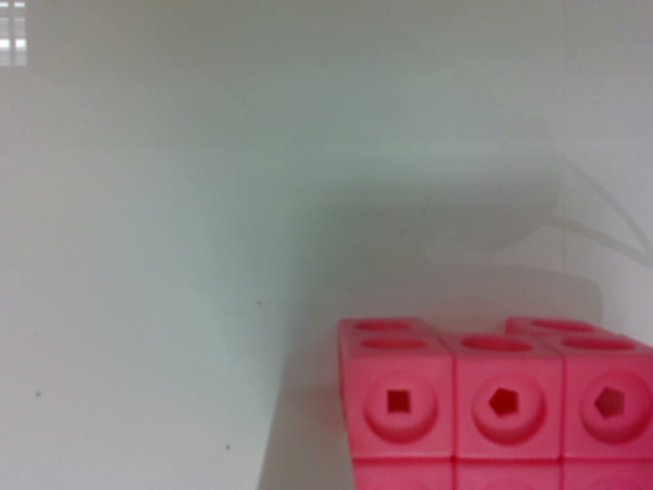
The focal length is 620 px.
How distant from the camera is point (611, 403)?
3.497 ft

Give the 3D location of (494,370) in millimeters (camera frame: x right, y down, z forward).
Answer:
(275, 209, 1039)

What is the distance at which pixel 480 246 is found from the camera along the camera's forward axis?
1.447m

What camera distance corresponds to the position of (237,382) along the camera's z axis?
1437 mm

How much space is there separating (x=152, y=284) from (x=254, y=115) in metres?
0.447

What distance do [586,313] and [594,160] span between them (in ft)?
1.161

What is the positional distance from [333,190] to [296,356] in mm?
389

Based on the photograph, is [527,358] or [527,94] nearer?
[527,358]

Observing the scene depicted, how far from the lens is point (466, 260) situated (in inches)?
56.98

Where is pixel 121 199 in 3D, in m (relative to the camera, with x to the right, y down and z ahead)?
(-0.463, -0.101, 1.409)

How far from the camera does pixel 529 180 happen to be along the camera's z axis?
1.445 meters

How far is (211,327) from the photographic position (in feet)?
4.689

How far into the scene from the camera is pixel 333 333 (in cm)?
143.9

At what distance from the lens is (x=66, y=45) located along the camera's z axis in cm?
139.0

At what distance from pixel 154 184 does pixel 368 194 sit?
0.484 meters

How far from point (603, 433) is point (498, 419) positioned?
0.574 feet

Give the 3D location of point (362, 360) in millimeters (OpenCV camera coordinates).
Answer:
(57, 194, 1041)

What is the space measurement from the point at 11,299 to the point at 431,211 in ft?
3.168

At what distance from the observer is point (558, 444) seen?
1043 millimetres

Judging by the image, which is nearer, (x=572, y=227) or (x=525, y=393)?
(x=525, y=393)
